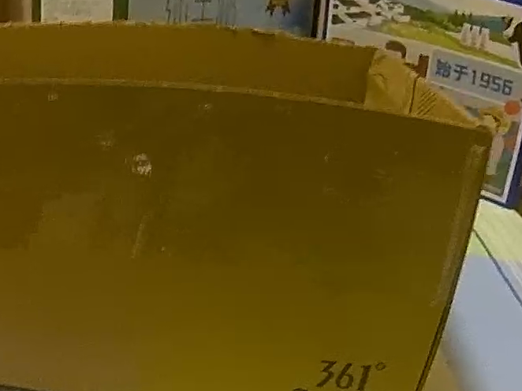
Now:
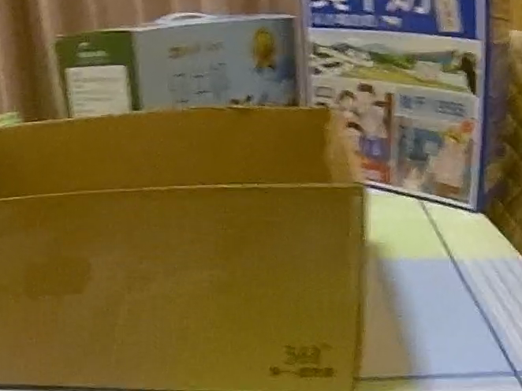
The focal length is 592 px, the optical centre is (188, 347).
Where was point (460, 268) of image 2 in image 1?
[505, 273]
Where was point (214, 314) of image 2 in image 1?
[222, 301]
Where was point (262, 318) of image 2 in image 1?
[297, 314]
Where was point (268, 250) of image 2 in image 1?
[328, 210]
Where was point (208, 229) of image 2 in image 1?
[237, 162]
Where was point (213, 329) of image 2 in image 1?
[217, 323]
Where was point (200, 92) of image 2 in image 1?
[201, 20]
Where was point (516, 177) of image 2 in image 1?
out of view
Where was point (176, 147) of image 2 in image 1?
[169, 71]
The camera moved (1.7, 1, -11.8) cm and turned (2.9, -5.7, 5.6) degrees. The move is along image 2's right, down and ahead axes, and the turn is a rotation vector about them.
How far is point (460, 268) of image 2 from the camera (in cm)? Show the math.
Match in image 1: (505, 273)
Lens distortion: too large to triangulate
Estimated depth ~ 46.5 cm
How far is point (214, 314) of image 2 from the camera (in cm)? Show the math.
Match in image 1: (222, 301)
Lens distortion: small
Without the rotation = (222, 301) rotated by (-2.9, 5.7, -5.6) degrees = (278, 325)
Shift in x = 278 - 214 = 64 px
Pixels from centre = 278 - 188 = 90 px
Depth = (focal length * move right - pixels from centre * move ahead) / shift = (592 * 1.7 - 90 * (-11.8)) / 64 = (1006.4 - (-1062)) / 64 = 2068.4 / 64 = 32.3 cm
